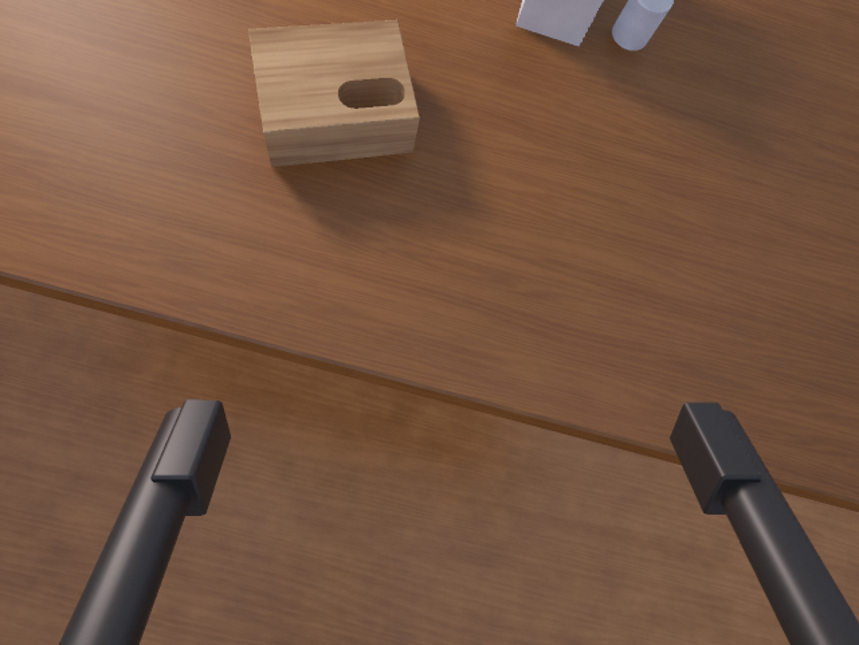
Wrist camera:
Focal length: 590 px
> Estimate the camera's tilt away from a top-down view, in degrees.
roughly 18 deg
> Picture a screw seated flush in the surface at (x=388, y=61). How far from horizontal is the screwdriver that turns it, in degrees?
roughly 90 deg
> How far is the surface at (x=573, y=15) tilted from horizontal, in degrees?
roughly 90 deg
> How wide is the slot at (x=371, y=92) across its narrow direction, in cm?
roughly 1.9 cm
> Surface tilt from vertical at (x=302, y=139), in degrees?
roughly 0 deg
